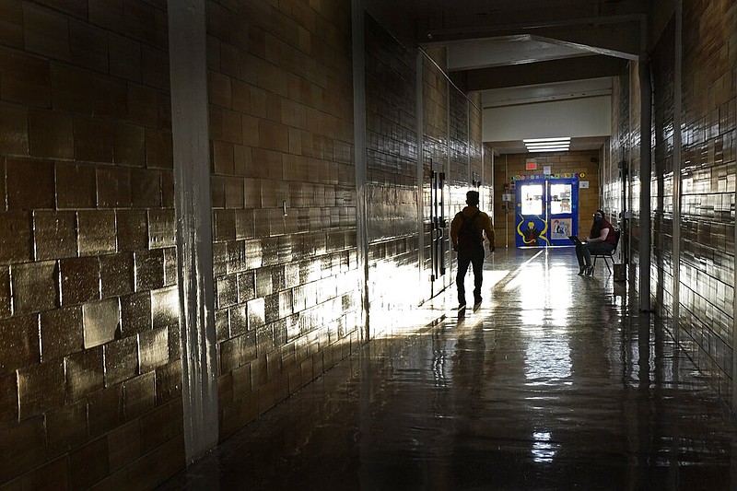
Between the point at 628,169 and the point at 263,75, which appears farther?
the point at 628,169

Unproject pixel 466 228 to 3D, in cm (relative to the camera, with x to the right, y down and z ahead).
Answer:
(122, -21, 922)

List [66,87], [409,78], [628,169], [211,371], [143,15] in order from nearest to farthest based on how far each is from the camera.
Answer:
[66,87]
[143,15]
[211,371]
[409,78]
[628,169]

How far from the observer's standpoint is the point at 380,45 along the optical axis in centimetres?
732

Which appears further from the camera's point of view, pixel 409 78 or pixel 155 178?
pixel 409 78

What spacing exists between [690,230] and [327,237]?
9.26ft

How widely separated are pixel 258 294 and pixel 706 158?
320 cm

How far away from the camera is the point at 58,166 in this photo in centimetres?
279

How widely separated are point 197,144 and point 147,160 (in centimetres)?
46

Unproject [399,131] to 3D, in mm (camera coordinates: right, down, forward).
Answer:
(334, -1236, 8016)

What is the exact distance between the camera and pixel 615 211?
13.7m

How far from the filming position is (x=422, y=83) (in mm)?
9492

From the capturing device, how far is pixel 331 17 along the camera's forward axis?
592cm

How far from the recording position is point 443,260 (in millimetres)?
10891

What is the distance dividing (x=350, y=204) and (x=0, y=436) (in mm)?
4126

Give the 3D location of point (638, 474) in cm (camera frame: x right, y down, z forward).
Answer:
(127, 108, 349)

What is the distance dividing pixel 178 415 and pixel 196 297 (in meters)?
0.60

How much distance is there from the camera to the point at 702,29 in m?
5.32

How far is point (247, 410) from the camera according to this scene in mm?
4391

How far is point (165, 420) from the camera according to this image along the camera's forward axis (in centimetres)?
353

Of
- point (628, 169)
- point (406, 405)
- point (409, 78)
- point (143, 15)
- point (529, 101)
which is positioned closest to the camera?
point (143, 15)

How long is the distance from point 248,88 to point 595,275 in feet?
30.8
